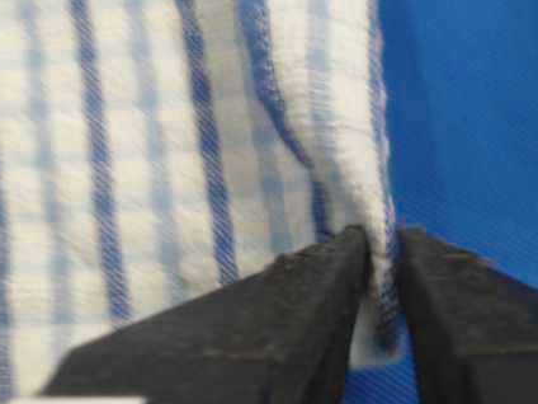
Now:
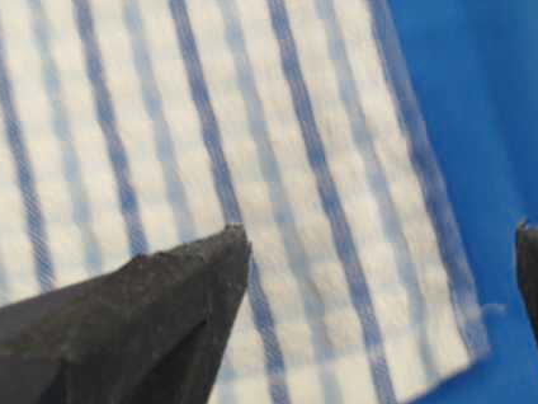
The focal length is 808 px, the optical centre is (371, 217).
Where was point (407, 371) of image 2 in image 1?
hidden
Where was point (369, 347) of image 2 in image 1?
hidden
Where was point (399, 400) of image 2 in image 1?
hidden
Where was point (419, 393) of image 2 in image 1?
hidden
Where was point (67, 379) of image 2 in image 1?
on the gripper
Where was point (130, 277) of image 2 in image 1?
on the gripper
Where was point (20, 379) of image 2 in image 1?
on the gripper
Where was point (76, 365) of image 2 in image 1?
on the gripper
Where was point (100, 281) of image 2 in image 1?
on the gripper
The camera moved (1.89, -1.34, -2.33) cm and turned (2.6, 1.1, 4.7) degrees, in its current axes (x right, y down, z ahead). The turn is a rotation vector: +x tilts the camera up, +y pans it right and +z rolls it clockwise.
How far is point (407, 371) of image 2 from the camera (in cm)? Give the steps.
Match in image 1: hidden, so can't triangulate
Depth by eye ≈ 20.1 cm
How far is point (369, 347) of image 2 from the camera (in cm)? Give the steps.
Match in image 1: hidden, so can't triangulate
Depth by eye ≈ 20.3 cm
